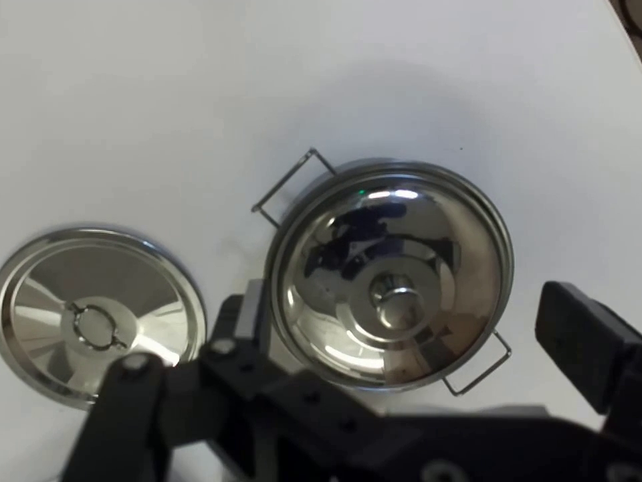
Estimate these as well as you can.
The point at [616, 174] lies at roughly 23 cm from the camera.
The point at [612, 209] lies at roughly 24 cm from the camera.
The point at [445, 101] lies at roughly 21 cm from the camera.
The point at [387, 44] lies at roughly 20 cm from the camera.
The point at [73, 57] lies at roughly 20 cm from the camera.
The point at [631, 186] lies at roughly 23 cm from the camera.
